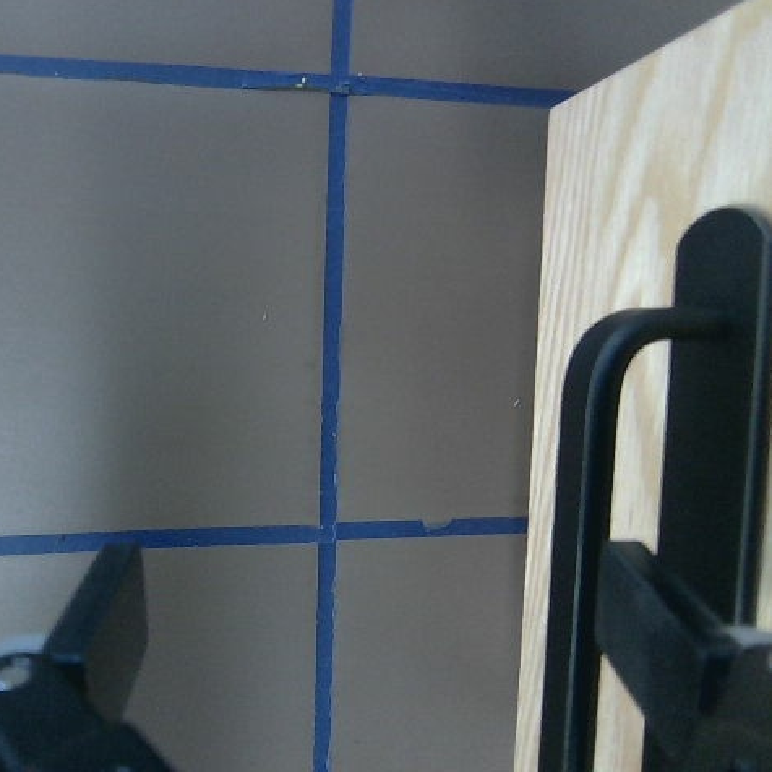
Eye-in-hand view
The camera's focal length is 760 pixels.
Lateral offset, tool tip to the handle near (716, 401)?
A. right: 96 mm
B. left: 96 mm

A.

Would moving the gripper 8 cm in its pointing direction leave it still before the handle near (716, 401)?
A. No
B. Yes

A.

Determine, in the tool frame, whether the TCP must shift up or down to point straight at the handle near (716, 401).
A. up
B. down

A.

